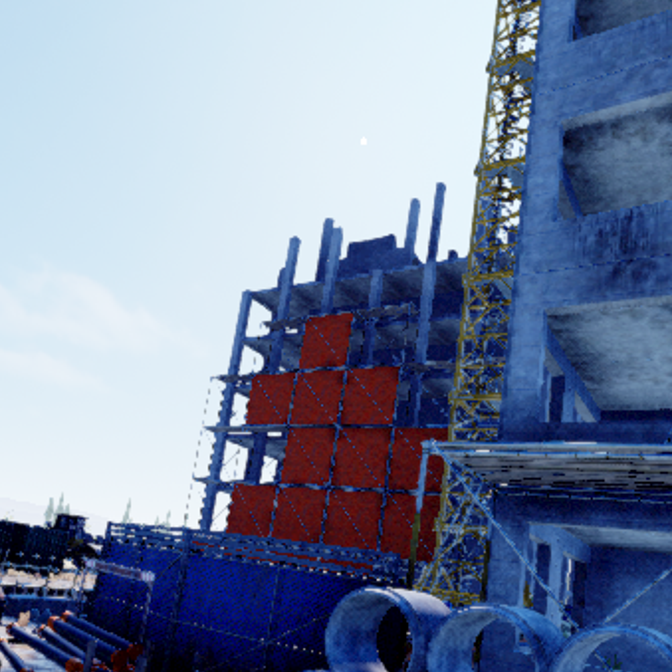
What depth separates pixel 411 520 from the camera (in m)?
35.2

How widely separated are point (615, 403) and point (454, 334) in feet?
85.2

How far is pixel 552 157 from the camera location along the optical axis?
13.5 meters

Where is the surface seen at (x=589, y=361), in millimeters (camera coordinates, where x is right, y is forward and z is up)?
(6043, 15544, -764)

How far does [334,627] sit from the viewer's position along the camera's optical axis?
6.85 metres

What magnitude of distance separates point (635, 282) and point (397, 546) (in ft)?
87.9

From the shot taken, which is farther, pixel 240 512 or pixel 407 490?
pixel 240 512

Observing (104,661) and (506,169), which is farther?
(506,169)

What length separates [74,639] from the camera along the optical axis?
35.7 ft

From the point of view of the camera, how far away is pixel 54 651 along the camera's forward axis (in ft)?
32.0

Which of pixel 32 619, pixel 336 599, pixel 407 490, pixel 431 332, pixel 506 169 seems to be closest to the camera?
pixel 336 599

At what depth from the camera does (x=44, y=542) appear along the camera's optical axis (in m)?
31.4

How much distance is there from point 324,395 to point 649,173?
28.6m

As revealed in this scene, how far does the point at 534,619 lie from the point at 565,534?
9.49m

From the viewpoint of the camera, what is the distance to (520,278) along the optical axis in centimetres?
1280

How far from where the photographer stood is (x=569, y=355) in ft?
50.5

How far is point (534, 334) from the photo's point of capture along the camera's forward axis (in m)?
12.2

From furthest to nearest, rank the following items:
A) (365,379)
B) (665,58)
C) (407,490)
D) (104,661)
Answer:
(365,379) > (407,490) > (665,58) > (104,661)

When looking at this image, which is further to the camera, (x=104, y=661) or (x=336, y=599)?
(x=104, y=661)

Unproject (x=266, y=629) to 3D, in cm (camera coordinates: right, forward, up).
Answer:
(-105, 888, -444)

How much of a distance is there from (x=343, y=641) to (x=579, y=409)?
12.4 metres

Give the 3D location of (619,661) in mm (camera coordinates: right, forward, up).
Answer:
(7516, 15720, -8632)

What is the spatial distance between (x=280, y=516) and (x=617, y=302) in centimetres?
3204
